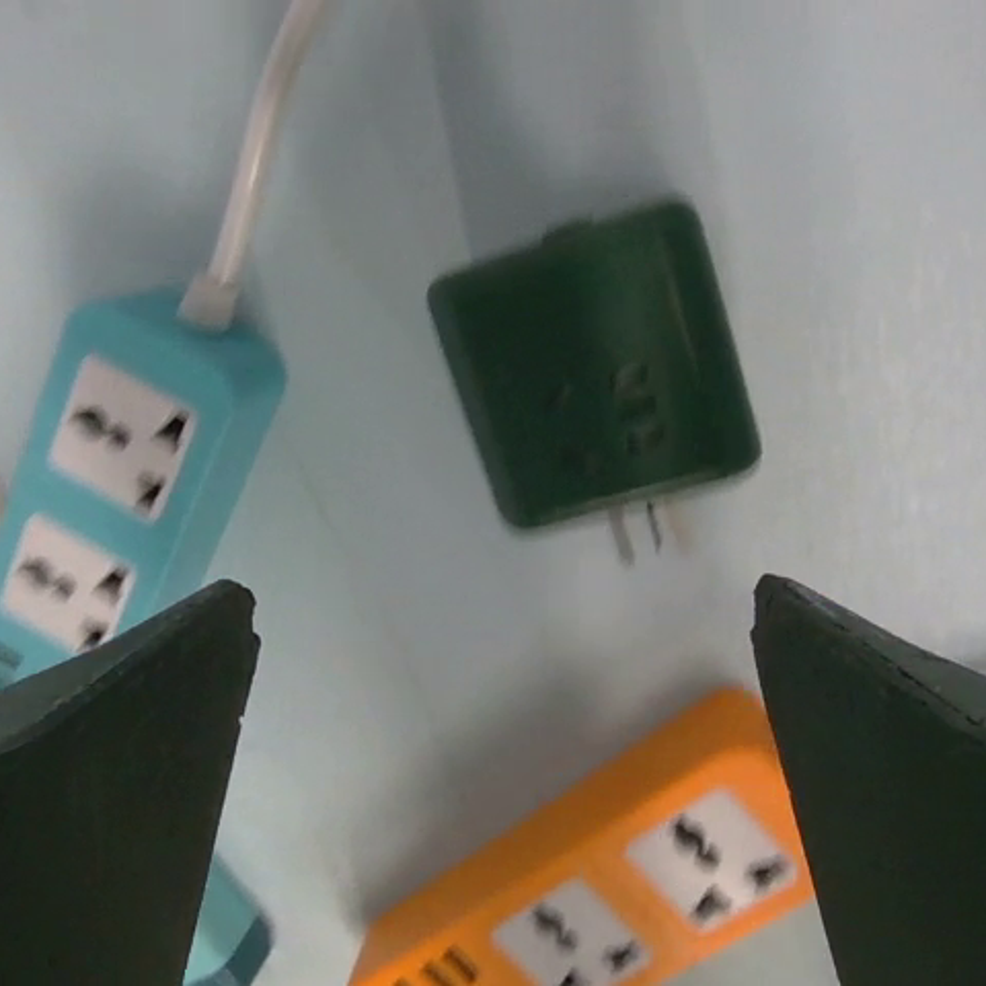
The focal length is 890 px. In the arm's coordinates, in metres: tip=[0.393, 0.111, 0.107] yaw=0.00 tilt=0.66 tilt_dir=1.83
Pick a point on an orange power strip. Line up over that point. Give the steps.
Orange power strip: at (652, 867)
Where the gripper would land: (539, 530)
Offset right in the picture: about 0.028 m
Offset up in the picture: about -0.101 m
Picture right, in the arm's axes = (cos(yaw), sin(yaw)) = (cos(0.00), sin(0.00)) = (1.000, 0.000)
Picture up, in the arm's axes = (-sin(yaw), cos(yaw)) = (0.000, 1.000)
Move = offset right * picture right + offset up * picture up = 0.028 * (1.000, 0.000) + (-0.101) * (0.000, 1.000) = (0.028, -0.101) m
Target = tip + move = (0.393, 0.111) + (0.028, -0.101) = (0.421, 0.010) m
Distance to move = sqrt(0.028^2 + (-0.101)^2) = 0.105 m
Lined up before the move (within 0.02 m)? 0.105 >= 0.02, so no
